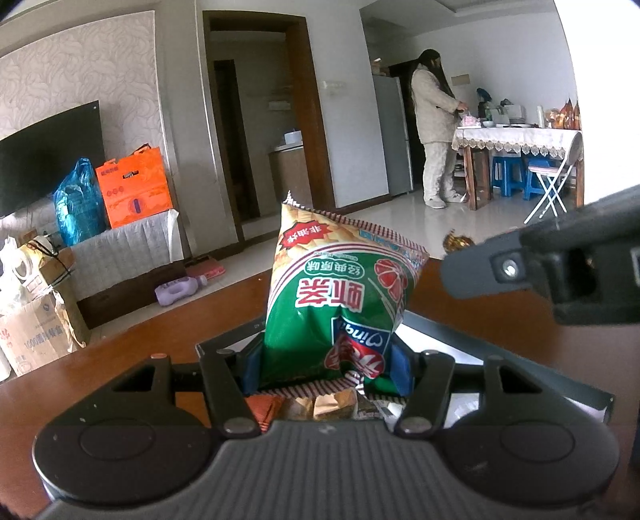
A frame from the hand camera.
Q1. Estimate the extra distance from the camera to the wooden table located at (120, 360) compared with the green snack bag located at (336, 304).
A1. Roughly 21 cm.

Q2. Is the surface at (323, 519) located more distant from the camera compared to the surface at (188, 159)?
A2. No.

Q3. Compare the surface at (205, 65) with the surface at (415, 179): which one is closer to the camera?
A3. The surface at (205, 65).

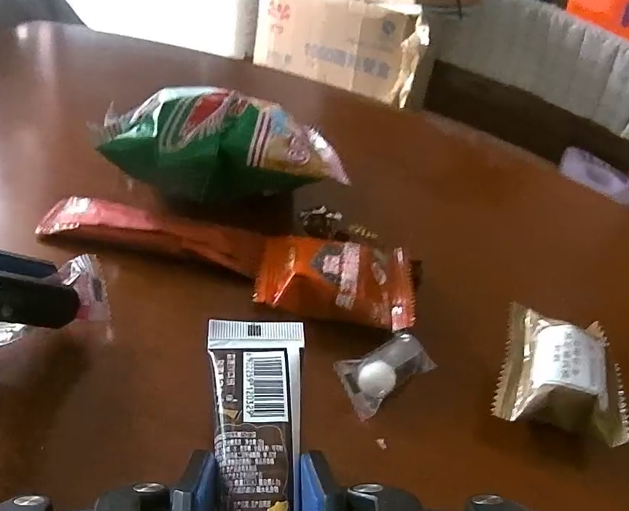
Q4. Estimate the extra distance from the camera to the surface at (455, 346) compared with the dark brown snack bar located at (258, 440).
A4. Roughly 15 cm.

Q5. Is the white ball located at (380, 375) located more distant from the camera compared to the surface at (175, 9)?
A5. No.

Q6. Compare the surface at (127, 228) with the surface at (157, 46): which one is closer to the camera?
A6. The surface at (127, 228).

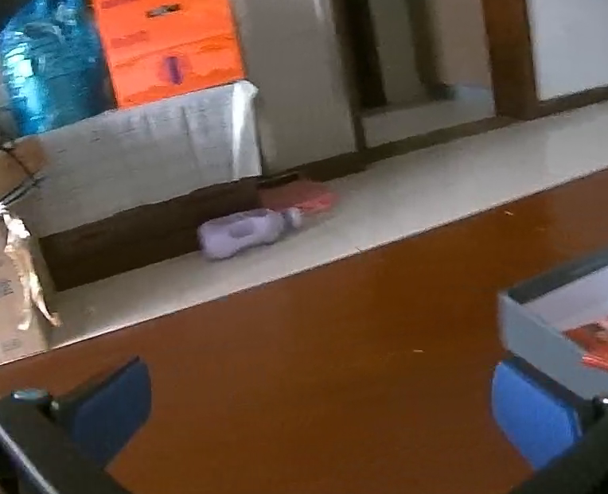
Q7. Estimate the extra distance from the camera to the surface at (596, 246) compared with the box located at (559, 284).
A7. Roughly 11 cm.

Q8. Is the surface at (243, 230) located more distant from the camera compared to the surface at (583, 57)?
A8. No.

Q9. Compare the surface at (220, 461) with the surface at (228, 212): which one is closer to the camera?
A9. The surface at (220, 461).

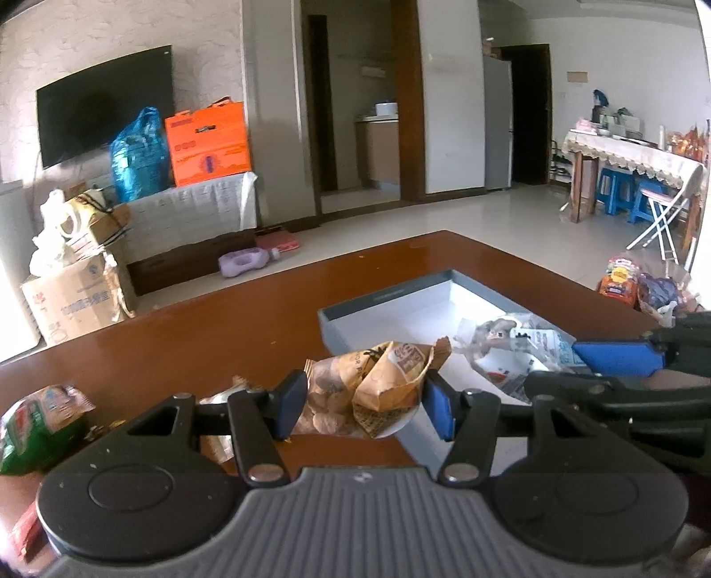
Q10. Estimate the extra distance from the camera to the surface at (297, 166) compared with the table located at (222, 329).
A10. Roughly 191 cm.

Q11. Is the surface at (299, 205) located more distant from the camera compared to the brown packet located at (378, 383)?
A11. Yes.

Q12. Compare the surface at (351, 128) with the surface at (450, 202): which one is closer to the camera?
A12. The surface at (450, 202).

